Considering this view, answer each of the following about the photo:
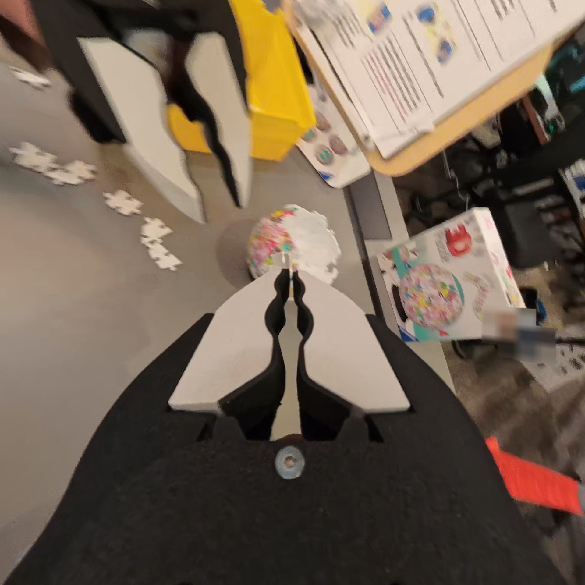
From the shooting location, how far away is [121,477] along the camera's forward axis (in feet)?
0.163

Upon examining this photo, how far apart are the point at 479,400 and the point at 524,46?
6.571ft

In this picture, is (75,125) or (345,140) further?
(345,140)

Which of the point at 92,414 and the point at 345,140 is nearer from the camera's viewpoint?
the point at 92,414

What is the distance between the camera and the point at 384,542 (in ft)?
0.130

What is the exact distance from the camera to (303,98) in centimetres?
38.5

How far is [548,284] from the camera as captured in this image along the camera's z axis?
9.254ft

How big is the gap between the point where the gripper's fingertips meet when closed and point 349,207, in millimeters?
432

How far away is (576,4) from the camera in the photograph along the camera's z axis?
0.928ft

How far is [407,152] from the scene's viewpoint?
38.2 cm

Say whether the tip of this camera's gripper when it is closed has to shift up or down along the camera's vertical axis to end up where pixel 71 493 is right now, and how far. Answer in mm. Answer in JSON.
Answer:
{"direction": "down", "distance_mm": 49}

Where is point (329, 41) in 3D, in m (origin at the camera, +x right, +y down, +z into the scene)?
(0.055, -0.373, 0.364)

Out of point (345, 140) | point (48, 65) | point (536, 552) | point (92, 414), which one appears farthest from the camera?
point (345, 140)

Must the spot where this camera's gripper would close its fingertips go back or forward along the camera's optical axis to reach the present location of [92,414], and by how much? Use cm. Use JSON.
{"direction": "forward", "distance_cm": 11.3}

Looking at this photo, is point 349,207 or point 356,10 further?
point 349,207

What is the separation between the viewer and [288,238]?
0.280 metres

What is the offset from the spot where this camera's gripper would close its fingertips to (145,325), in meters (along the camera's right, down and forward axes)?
(-0.178, 0.051, 0.154)

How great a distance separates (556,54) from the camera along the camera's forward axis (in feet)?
7.537

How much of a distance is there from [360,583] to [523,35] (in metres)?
0.524

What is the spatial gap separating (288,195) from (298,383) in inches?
16.73

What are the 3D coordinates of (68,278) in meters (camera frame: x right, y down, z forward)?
(-0.249, -0.016, 0.272)

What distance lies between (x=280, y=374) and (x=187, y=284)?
0.942ft

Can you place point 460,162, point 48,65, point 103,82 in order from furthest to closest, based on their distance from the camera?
1. point 460,162
2. point 48,65
3. point 103,82

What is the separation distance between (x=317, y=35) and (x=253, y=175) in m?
0.216

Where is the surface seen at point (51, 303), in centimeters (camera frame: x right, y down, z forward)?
(-25.6, 1.1, 26.1)

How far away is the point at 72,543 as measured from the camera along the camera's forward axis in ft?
0.128

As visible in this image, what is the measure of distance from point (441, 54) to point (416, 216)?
1523mm
